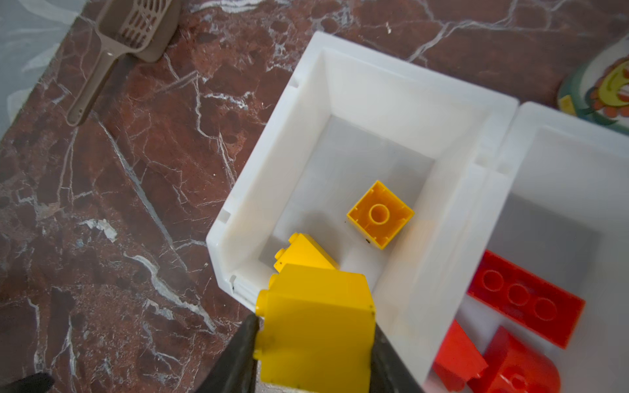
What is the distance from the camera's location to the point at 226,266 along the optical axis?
0.151 meters

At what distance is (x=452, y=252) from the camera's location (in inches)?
4.22

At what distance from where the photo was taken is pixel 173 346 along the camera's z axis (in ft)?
0.682

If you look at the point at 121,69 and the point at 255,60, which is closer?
the point at 255,60

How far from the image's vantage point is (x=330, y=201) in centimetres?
19.8

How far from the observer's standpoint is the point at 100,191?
25.0 centimetres

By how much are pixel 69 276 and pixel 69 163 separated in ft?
0.406

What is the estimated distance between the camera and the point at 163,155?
24.2 centimetres

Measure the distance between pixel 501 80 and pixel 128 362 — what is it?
16.50 inches

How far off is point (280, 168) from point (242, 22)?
0.196 m

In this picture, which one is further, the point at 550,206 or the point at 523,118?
the point at 550,206

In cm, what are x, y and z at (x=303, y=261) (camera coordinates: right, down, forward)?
(-0.3, 4.5, 16.4)

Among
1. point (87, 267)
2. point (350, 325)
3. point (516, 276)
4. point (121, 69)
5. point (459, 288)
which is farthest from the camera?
point (121, 69)

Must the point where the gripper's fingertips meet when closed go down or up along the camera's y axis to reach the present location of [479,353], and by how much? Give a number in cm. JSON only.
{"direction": "down", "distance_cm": 4.7}

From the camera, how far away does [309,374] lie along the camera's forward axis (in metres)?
0.077

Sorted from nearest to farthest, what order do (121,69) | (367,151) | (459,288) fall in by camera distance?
(459,288), (367,151), (121,69)

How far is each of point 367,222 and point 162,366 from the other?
22.8 centimetres

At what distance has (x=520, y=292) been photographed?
144 mm

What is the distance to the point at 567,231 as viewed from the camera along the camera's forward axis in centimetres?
16.1

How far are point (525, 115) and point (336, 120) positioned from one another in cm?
13.1

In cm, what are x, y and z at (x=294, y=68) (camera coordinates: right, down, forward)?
(-1.4, -12.5, 22.9)

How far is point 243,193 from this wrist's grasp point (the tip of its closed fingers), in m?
0.077

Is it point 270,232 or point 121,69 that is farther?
point 121,69

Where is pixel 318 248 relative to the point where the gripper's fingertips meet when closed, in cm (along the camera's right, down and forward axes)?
(0.8, -1.4, 7.7)

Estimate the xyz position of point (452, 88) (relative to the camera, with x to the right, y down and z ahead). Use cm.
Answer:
(7.8, -5.4, 11.9)

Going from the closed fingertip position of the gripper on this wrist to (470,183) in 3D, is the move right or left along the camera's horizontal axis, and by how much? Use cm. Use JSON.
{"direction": "right", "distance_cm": 8.1}

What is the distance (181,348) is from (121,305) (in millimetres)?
80
